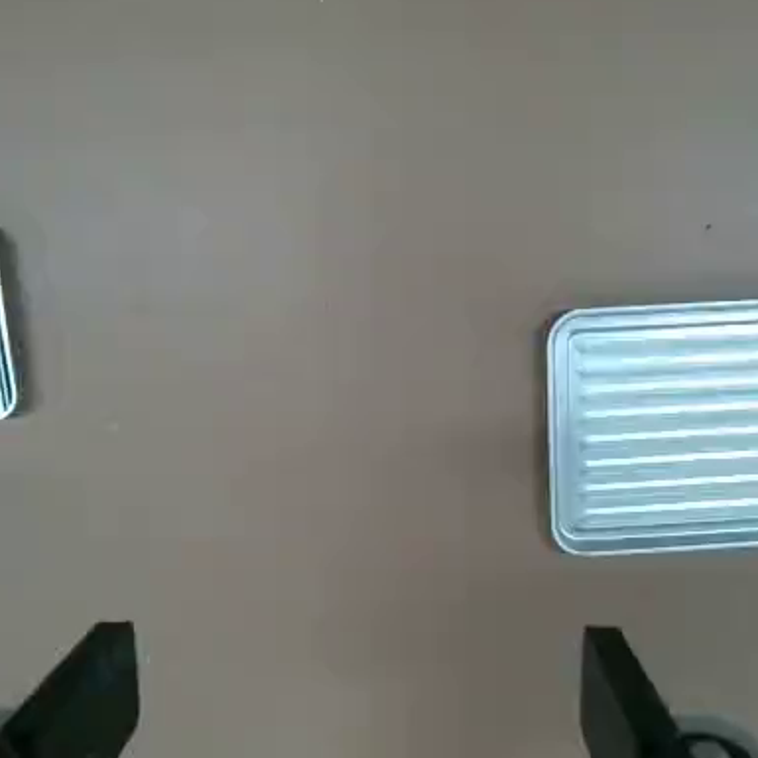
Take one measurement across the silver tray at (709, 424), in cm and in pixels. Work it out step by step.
Physical size ≈ 19.6 cm
Opposite edges: (706, 303), (718, 545)
Size in the image = sqrt((718 - 706)^2 + (545 - 303)^2) = 242 px
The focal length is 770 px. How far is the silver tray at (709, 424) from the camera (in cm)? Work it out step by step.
Depth = focal length * physical size / size in the image = 770 * 19.6 / 242 = 62.4 cm
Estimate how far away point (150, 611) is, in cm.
62.6
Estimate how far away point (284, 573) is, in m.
0.623
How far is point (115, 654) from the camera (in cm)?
13.0
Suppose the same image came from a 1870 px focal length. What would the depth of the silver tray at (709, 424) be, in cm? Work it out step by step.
Depth = focal length * physical size / size in the image = 1870 * 19.6 / 242 = 151.5 cm
